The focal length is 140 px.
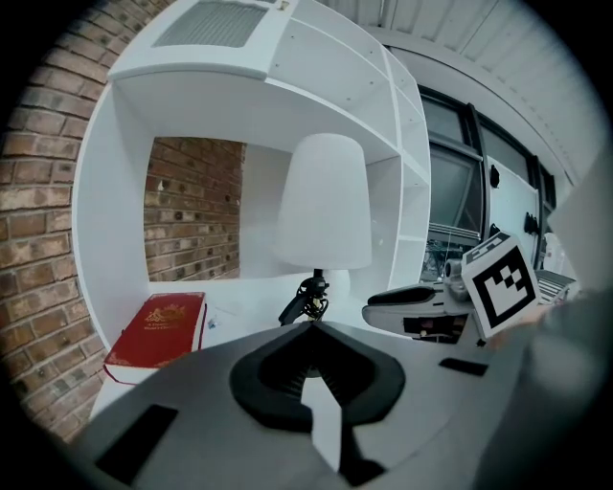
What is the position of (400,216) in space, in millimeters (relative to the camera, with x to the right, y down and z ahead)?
(274, -90, 381)

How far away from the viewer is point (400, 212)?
37.8 centimetres

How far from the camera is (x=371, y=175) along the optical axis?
447 mm

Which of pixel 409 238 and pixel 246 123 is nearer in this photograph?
pixel 246 123

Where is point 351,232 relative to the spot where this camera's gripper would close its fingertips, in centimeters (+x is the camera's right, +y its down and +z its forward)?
(4.3, -7.1, 5.3)

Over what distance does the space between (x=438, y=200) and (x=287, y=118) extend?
1.410m

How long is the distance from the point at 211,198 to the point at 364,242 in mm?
752

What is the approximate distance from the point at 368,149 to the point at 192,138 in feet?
2.277

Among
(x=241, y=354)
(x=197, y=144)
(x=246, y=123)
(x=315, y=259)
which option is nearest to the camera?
(x=241, y=354)

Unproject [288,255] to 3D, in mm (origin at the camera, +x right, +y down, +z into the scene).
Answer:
(-23, 9, 172)

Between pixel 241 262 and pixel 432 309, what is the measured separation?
3.249 ft

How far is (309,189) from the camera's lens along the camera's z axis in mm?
161

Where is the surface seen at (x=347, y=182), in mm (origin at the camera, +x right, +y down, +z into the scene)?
(46, -77, 159)

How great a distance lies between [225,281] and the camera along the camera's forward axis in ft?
1.282

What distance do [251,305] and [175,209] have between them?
1.575 ft

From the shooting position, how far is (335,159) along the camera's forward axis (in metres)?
0.156

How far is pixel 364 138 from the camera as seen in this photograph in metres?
0.305

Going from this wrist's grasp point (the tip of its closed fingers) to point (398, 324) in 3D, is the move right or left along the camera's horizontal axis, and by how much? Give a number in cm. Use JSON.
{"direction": "right", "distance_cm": 9.2}

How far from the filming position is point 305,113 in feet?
0.779

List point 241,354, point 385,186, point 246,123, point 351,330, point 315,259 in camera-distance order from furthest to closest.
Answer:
point 385,186 → point 246,123 → point 315,259 → point 351,330 → point 241,354

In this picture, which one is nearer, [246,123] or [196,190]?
[246,123]

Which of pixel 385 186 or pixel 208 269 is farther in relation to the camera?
pixel 208 269

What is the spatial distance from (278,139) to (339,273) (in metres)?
0.447

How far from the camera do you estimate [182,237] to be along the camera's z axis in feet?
1.607

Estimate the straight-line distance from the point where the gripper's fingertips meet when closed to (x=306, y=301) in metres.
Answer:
0.132

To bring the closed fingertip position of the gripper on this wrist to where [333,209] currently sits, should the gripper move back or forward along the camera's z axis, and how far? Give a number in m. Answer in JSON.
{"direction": "forward", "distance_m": 0.048}

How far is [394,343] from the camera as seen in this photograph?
64 millimetres
